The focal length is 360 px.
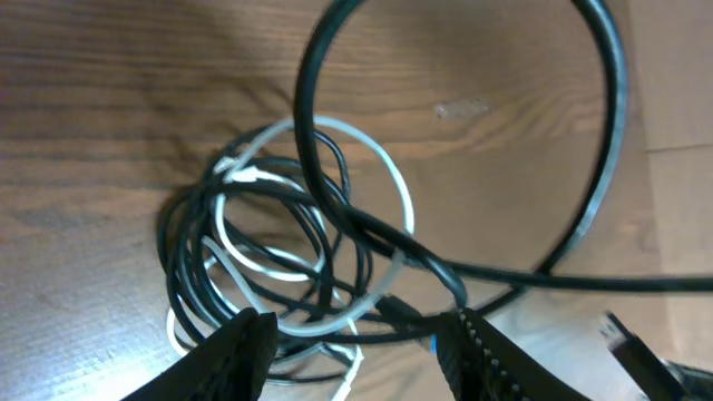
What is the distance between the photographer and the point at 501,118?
0.41m

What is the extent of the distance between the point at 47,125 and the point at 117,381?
0.466ft

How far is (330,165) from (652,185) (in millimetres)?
679

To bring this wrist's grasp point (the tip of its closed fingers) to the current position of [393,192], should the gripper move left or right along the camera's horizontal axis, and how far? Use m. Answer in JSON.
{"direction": "right", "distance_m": 0.031}

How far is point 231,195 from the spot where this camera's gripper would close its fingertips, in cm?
16.2

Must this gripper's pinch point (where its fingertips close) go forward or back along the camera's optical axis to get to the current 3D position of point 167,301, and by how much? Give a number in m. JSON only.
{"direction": "forward", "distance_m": 0.118}

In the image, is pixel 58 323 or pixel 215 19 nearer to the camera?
pixel 58 323

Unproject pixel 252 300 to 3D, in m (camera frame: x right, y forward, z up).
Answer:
(-0.067, 0.228, -0.063)

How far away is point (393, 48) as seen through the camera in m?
0.32

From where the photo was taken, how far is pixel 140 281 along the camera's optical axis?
0.675 ft

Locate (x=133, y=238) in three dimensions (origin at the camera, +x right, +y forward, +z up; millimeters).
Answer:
(-129, 204, -22)

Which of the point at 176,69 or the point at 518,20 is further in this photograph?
the point at 518,20

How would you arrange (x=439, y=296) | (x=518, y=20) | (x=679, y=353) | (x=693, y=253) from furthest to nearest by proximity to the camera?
(x=679, y=353), (x=693, y=253), (x=518, y=20), (x=439, y=296)

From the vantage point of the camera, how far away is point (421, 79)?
33.8 centimetres

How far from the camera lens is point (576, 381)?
1.586ft

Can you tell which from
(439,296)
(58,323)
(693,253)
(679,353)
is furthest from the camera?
(679,353)

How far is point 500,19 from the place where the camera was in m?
0.41

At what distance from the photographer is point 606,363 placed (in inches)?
21.06

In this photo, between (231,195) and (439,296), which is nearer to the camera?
(231,195)

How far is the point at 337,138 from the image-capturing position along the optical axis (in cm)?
28.3

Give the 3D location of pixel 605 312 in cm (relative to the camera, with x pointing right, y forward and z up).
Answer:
(37.0, 53.8, -16.8)

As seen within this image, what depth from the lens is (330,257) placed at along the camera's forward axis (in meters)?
0.24

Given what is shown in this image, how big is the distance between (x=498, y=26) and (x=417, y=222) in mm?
257

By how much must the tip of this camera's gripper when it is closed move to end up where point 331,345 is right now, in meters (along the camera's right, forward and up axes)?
(-0.019, 0.166, -0.071)

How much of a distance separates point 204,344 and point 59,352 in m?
0.17

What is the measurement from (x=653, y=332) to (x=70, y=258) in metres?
0.85

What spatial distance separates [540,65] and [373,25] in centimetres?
26.8
